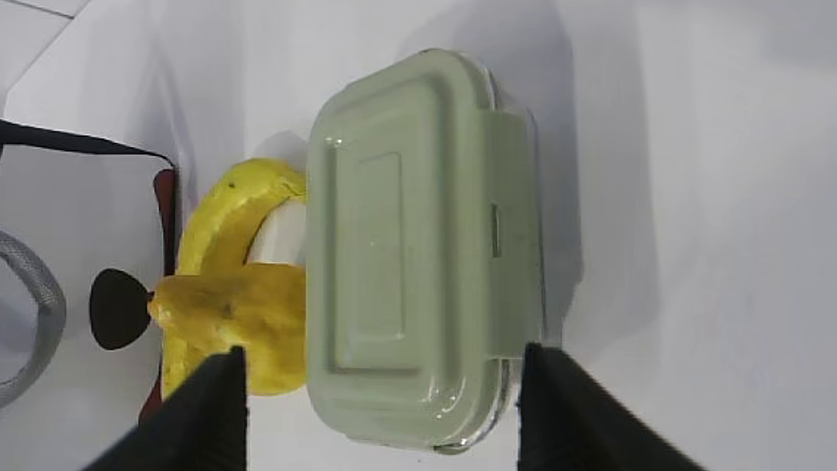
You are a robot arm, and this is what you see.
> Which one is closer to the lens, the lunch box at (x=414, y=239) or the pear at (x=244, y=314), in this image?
the lunch box
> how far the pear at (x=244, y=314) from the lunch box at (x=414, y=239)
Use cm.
~12.1 cm
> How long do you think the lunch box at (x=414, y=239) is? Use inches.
~5.5 in
